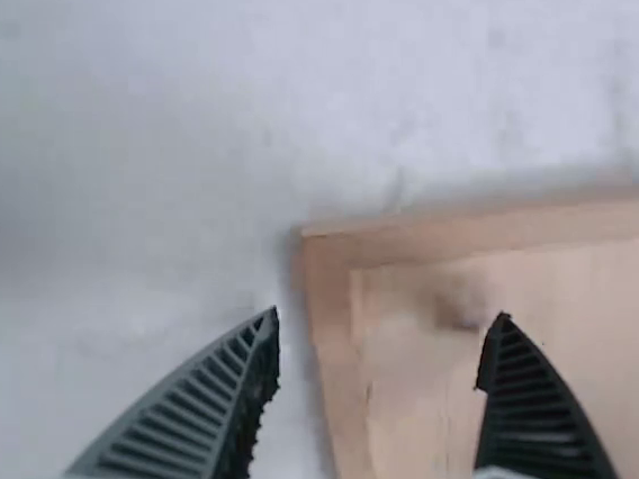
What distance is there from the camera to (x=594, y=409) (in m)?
0.138

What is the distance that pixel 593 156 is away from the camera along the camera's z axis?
0.369 ft

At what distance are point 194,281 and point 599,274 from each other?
96 millimetres

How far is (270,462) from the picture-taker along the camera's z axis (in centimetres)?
14.5

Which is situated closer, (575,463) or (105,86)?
(575,463)

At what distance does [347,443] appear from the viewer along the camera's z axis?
0.143m

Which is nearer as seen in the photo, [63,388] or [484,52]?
[484,52]

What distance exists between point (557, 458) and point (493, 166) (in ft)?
0.195

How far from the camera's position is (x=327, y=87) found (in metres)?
0.105

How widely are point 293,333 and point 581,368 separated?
75 mm

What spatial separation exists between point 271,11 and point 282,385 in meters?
0.090

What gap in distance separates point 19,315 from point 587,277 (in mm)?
138

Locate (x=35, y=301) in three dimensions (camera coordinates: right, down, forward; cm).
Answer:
(-6.9, 1.5, 12.3)

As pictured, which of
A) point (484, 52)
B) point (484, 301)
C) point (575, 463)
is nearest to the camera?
point (575, 463)

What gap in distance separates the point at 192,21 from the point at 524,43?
66 millimetres

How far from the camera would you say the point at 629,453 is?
144 millimetres

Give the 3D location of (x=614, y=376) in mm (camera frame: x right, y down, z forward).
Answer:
(77, 36, 134)

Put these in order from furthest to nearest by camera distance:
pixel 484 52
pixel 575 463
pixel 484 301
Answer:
pixel 484 301, pixel 484 52, pixel 575 463

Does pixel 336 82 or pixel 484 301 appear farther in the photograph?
pixel 484 301

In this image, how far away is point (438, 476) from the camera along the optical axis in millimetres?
148

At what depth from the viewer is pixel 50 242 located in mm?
117

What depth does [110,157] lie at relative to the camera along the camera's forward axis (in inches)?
4.31

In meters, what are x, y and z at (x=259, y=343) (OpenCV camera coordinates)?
(-0.013, 0.022, 0.109)
